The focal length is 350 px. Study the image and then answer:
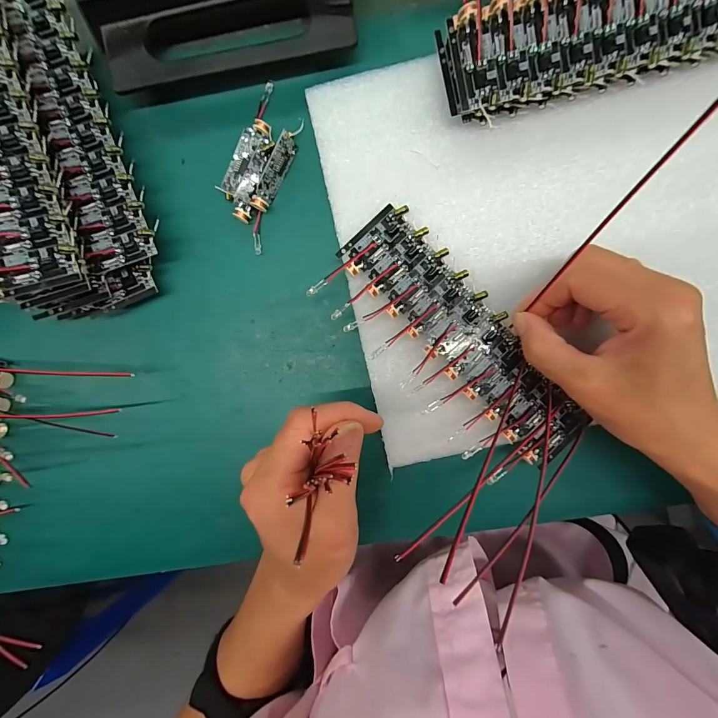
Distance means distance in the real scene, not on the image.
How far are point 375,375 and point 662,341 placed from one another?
12.7 centimetres

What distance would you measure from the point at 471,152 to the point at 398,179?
0.043 m

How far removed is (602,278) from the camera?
5.87 inches

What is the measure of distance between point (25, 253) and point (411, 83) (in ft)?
0.713

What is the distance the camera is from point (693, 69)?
182 mm

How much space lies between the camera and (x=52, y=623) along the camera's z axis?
478 mm

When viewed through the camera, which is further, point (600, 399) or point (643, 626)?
point (643, 626)

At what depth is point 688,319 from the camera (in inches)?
5.25

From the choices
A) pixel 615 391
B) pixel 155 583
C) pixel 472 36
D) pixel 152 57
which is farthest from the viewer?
pixel 155 583

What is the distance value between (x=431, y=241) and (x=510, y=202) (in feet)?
0.159

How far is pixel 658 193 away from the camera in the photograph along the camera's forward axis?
18.9 centimetres

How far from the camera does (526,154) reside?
0.630 ft

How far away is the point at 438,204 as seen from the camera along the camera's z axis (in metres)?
0.195

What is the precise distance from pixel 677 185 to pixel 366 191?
0.167 metres

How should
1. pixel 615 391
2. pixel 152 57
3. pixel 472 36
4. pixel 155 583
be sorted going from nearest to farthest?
pixel 615 391, pixel 472 36, pixel 152 57, pixel 155 583

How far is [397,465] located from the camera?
205mm

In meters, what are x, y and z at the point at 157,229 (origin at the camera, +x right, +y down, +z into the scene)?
(-0.110, -0.071, 0.193)

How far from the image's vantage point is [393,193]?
0.636 feet

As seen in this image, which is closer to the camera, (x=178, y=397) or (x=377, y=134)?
(x=377, y=134)

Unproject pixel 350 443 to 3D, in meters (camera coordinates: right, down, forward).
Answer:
(-0.004, 0.035, 0.146)

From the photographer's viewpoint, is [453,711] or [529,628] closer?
[453,711]

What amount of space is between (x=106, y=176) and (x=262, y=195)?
0.273 ft

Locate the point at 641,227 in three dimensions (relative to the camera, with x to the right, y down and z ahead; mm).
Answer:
(154, -72, 191)
